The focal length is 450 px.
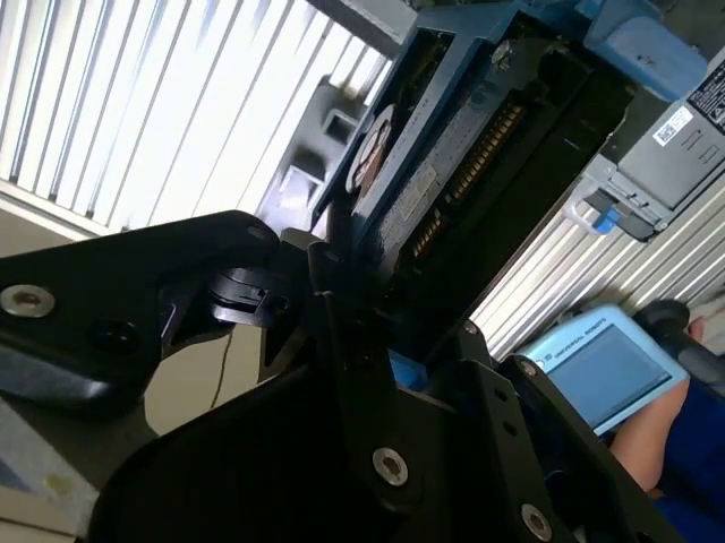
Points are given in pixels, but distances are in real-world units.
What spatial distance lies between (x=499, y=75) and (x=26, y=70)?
50.9 cm

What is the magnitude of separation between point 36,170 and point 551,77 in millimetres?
564

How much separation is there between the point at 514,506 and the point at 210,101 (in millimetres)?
470

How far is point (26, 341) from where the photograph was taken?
0.06m

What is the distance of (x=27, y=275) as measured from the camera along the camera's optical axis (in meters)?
0.07

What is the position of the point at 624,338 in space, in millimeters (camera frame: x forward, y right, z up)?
(582, 345, -91)

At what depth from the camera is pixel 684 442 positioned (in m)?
0.82

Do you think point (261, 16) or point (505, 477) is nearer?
point (505, 477)

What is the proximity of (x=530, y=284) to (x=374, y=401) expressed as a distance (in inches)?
21.21

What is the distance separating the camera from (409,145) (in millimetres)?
134

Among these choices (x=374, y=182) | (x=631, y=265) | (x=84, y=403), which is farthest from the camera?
(x=631, y=265)

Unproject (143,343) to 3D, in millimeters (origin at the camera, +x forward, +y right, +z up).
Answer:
(70, -34, -12)

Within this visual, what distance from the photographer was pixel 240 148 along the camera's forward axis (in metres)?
0.48

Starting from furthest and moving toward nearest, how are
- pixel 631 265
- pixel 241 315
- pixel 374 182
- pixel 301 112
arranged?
pixel 631 265
pixel 301 112
pixel 374 182
pixel 241 315

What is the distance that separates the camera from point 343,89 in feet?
1.47

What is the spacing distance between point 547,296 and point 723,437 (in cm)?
54.6

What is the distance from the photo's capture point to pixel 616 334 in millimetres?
576

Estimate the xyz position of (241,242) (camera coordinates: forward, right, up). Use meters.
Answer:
(0.103, -0.027, 0.006)

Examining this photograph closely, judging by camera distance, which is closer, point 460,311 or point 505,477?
point 505,477

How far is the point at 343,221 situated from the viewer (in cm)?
16.0

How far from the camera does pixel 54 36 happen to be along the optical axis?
0.42 m

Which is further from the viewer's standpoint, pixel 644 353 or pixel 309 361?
pixel 644 353

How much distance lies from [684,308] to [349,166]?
0.60 meters
